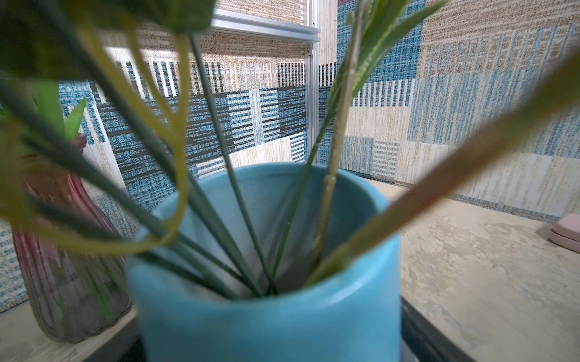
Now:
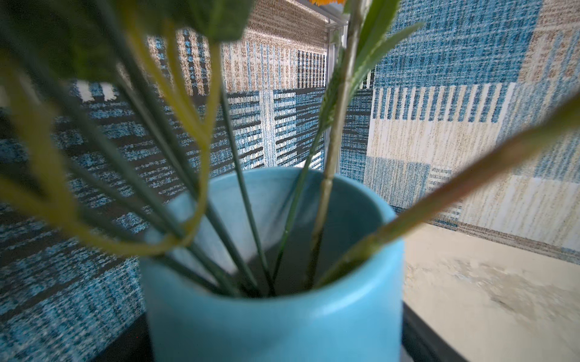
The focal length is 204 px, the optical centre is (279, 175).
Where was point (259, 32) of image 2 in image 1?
[247, 56]
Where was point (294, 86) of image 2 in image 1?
[276, 86]
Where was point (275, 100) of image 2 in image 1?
[260, 95]
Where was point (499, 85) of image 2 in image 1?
[406, 80]
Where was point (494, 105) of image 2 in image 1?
[406, 94]
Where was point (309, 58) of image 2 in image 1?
[287, 67]
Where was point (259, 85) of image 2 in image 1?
[248, 86]
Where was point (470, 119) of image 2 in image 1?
[393, 105]
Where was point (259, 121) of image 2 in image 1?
[249, 108]
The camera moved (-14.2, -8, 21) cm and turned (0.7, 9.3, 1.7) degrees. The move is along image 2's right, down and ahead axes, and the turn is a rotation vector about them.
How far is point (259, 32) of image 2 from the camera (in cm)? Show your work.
In image 1: (247, 56)
Lens distortion: small, but non-square pixels can throw off triangulation
Estimated depth ≈ 29.1 cm
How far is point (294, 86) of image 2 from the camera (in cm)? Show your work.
In image 1: (276, 86)
Lens distortion: small, but non-square pixels can throw off triangulation
Estimated depth ≈ 38.5 cm
